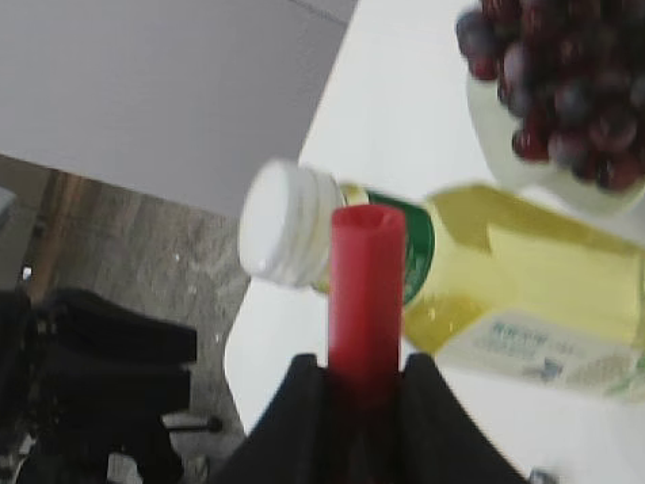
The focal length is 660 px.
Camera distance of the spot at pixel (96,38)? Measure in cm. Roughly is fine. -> 112cm
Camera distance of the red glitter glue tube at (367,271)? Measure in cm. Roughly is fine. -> 10cm
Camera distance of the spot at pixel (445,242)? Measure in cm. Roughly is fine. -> 23cm
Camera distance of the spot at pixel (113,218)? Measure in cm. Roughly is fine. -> 516cm
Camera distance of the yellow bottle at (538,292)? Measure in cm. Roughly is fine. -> 24cm
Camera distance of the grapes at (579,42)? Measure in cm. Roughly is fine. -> 28cm
